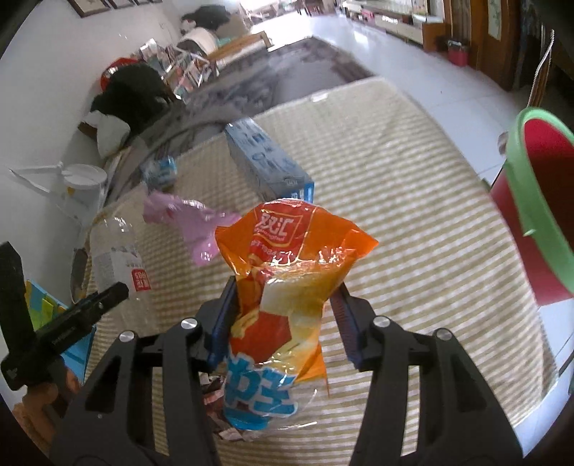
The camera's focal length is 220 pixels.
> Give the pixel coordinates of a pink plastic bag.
(190, 221)
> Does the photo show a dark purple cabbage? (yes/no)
No.
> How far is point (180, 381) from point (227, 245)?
Close to 80mm.
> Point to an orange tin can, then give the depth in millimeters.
I can't tell, because I don't see any orange tin can.
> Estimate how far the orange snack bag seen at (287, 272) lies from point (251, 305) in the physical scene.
Approximately 23mm.
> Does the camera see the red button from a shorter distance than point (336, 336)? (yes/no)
I'd need a view that shows the red button, and this one doesn't.
